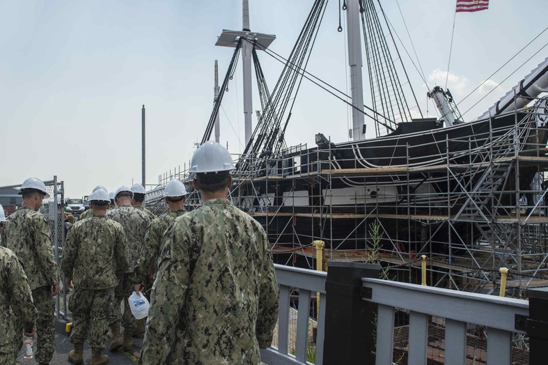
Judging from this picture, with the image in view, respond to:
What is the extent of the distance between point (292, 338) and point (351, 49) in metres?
14.3

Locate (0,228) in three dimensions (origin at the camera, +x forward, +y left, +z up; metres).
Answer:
(3.51, 2.33, -0.39)

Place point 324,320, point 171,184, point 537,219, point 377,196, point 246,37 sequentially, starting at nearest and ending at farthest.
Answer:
point 324,320 < point 171,184 < point 537,219 < point 377,196 < point 246,37

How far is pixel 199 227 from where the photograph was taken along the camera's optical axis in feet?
7.42

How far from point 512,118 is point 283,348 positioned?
38.2 ft

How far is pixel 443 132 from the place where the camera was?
1416cm

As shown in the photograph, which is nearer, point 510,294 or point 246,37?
point 510,294

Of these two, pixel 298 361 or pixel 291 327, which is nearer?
pixel 298 361

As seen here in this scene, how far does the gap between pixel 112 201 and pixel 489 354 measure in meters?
8.54

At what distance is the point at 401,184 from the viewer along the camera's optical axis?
1557 cm

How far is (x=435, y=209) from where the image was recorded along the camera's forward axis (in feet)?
49.4

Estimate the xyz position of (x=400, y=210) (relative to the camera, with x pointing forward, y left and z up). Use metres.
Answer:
(15.70, -4.60, -1.03)

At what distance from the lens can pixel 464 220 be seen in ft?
37.8

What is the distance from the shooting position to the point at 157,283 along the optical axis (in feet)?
7.15

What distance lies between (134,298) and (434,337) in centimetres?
553

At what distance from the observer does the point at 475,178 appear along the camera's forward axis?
44.4ft

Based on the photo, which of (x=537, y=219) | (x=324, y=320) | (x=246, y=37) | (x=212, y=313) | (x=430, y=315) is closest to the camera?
(x=212, y=313)

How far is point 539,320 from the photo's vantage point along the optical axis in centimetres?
215

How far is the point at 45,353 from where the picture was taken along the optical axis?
4.35 metres

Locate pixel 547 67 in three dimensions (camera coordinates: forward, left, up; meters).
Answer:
(13.62, -8.49, 3.56)

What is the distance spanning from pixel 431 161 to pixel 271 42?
23.1 m

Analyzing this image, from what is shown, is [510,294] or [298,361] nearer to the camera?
[298,361]

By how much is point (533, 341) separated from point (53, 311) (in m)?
4.53
